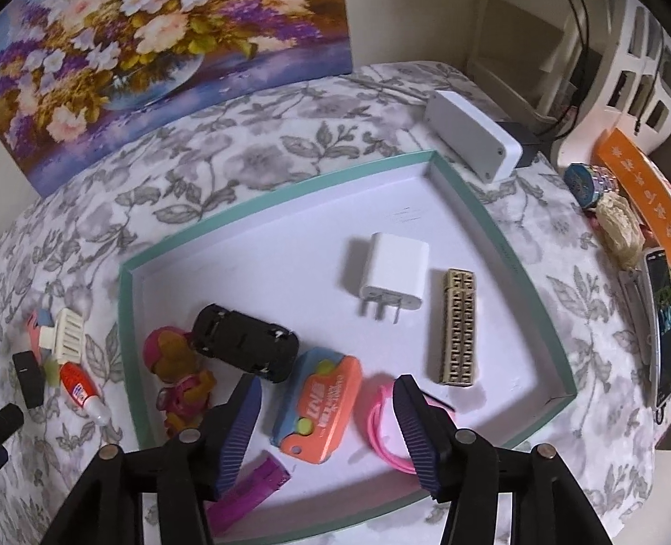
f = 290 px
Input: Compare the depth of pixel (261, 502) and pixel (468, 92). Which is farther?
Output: pixel (468, 92)
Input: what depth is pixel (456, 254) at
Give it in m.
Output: about 0.218 meters
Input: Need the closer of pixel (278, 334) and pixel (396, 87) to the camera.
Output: pixel (278, 334)
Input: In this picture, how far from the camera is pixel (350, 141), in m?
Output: about 0.283 meters
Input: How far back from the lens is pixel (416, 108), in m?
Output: about 0.311 meters
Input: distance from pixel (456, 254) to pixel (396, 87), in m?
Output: about 0.269 meters
